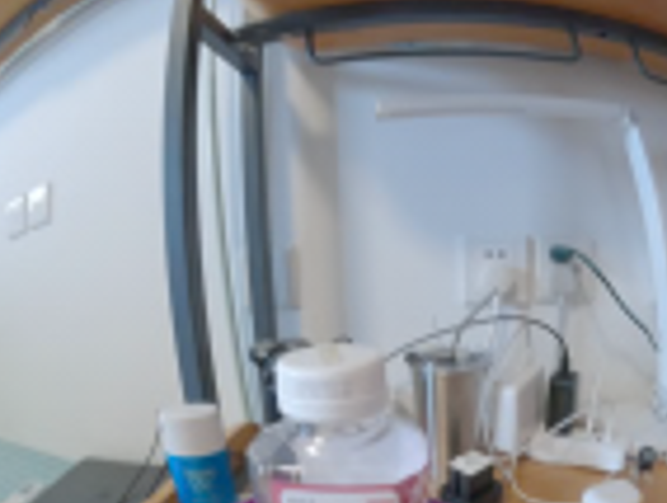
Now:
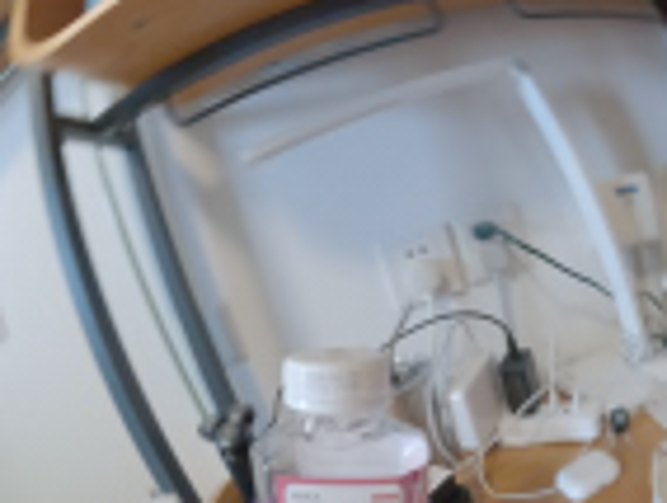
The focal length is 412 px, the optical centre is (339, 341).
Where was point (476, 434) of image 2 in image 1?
[514, 438]
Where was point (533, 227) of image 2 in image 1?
[604, 266]
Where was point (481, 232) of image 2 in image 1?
[558, 254]
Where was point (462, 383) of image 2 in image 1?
[516, 382]
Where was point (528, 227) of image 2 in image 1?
[601, 264]
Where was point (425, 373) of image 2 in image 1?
[484, 363]
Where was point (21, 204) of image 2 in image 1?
[109, 99]
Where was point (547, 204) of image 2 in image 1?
[621, 248]
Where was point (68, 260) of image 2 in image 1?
[172, 143]
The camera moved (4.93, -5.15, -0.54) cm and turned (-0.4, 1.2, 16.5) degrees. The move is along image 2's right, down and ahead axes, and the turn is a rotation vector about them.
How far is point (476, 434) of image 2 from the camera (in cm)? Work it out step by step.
In image 1: (514, 438)
Lens distortion: too large to triangulate
Depth by eye ~ 38.3 cm
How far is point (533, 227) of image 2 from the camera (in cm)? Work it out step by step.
In image 1: (604, 266)
Lens distortion: too large to triangulate
Depth by eye ~ 44.5 cm
